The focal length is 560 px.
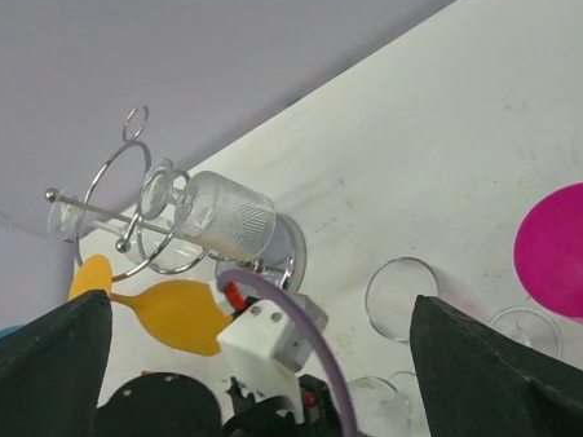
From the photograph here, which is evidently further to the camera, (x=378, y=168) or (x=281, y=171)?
(x=281, y=171)

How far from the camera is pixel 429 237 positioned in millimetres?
595

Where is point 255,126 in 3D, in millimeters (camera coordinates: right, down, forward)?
(-55, -139, 846)

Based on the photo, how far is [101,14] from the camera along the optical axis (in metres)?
0.636

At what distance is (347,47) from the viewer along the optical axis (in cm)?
73.2

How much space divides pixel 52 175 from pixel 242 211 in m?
0.527

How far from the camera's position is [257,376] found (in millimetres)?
336

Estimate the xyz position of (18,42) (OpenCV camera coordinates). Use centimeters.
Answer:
(-32.4, -21.0, 65.5)

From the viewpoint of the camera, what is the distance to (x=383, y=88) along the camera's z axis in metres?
0.702

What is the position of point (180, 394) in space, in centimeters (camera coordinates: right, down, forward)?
(-5.4, 8.6, 27.0)

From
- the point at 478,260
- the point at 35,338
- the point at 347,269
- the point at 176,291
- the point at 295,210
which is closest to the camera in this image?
the point at 35,338

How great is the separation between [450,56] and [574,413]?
0.632 m

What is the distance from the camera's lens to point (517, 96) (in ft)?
1.906

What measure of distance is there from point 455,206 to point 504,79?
0.143 meters

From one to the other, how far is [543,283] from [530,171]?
8.95 inches

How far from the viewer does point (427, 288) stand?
0.346m

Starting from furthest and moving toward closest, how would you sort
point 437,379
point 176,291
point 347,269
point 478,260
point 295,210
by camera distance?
point 295,210 → point 347,269 → point 176,291 → point 478,260 → point 437,379

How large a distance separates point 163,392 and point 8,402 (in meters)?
0.190

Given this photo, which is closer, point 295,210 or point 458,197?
point 458,197

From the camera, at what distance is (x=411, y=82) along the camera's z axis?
0.675m

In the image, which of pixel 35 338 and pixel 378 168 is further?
pixel 378 168

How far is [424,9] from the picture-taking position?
2.268 ft

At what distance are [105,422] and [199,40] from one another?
0.542 meters
